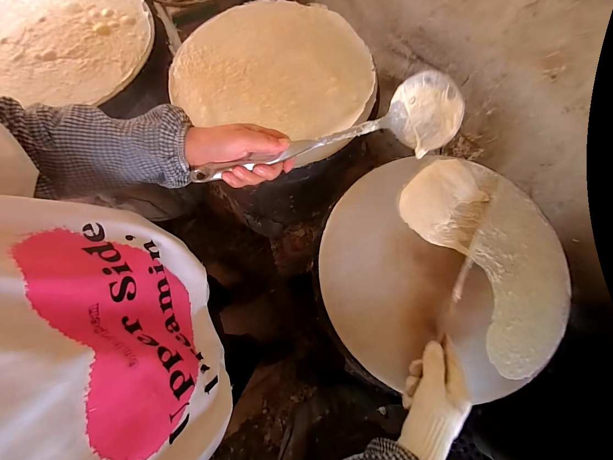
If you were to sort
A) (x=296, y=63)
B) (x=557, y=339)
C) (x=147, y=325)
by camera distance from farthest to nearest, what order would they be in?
(x=296, y=63), (x=557, y=339), (x=147, y=325)

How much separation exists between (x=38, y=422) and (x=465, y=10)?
2.751 ft

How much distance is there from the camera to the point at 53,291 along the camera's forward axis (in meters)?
0.218

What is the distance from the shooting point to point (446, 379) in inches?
15.51

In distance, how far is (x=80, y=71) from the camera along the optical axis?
582 mm

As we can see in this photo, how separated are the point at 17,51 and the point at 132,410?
74.0 centimetres

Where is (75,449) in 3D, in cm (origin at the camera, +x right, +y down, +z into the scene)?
(-14.3, 13.6, 19.1)

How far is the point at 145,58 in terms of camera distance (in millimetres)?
606

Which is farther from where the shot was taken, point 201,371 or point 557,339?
point 557,339

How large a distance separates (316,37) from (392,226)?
1.388 ft

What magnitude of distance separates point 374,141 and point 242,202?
26.16 inches

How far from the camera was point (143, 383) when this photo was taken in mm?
245

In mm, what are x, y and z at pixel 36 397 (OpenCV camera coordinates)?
(-153, 95, 175)

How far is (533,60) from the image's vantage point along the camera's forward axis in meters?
0.561

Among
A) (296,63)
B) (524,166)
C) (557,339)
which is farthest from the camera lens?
(524,166)

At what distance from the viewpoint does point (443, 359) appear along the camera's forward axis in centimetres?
41.0

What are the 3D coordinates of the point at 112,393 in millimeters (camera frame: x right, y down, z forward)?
(-140, 117, 222)

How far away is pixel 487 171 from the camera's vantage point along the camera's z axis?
21.10 inches

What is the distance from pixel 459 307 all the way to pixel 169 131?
0.470 m

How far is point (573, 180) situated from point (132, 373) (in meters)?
0.791

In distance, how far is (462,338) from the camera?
46.5cm

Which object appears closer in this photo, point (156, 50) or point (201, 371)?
point (201, 371)

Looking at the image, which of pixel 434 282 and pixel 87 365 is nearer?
pixel 87 365
